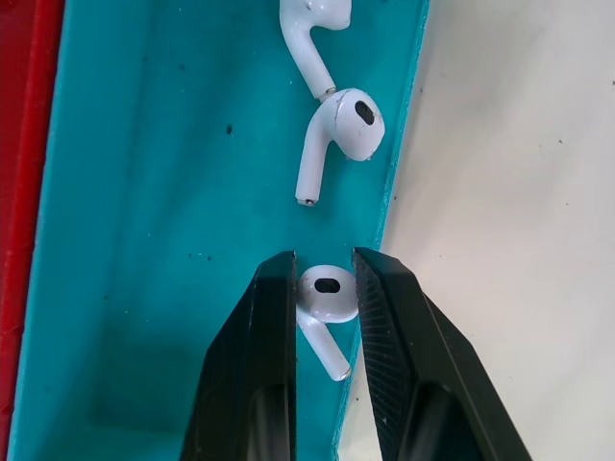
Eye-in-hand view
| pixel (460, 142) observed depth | 124 mm |
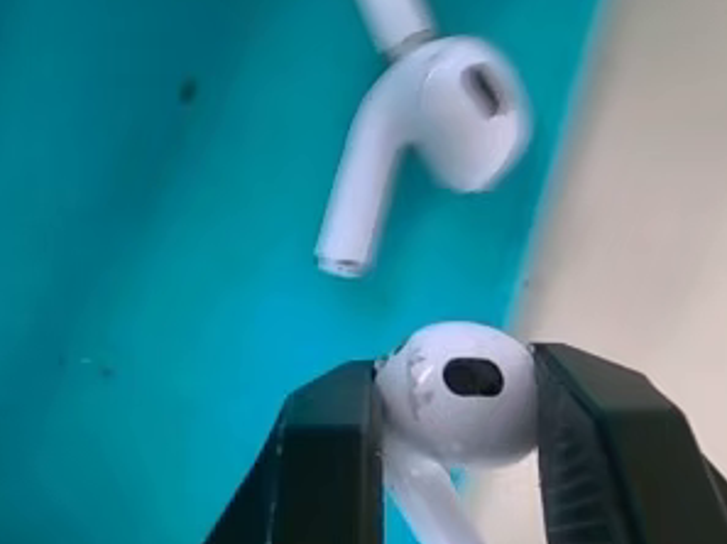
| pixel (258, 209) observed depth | 134 mm |
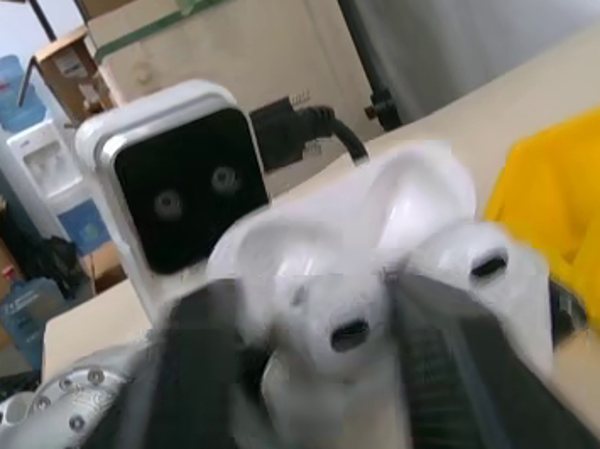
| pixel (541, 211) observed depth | 424 mm |
